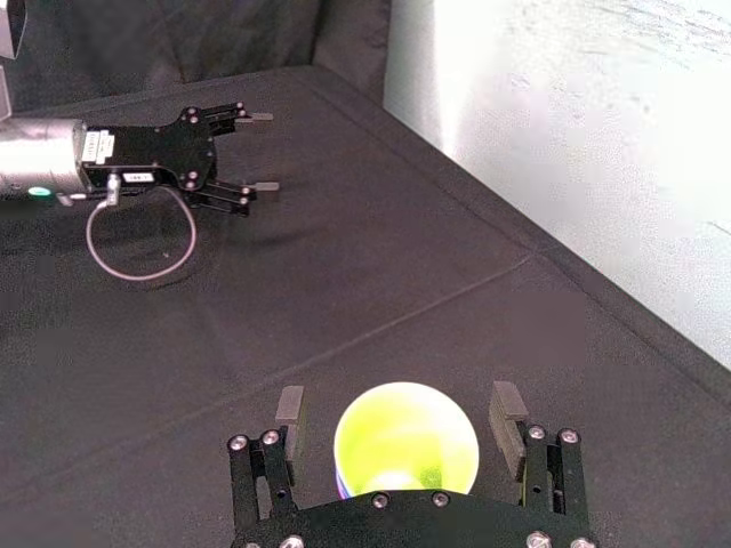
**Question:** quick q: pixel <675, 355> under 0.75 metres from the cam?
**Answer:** Yes.

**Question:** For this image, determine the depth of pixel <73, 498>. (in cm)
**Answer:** 27.7 centimetres.

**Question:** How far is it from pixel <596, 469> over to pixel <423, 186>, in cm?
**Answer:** 34.6 centimetres.

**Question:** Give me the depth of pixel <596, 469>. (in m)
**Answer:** 0.296 metres.

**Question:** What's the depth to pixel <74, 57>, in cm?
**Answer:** 64.4 centimetres.

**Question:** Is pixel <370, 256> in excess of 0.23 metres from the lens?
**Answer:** Yes.

